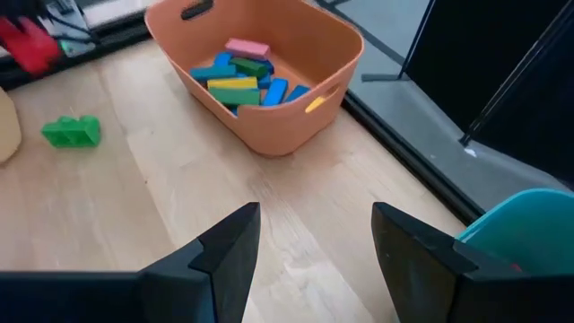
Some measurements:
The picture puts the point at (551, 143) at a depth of 116.6cm.
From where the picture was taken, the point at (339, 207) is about 35.9cm away.
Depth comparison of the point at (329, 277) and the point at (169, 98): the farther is the point at (169, 98).
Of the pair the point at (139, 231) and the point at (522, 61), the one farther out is the point at (522, 61).
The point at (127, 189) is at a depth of 37.8cm.
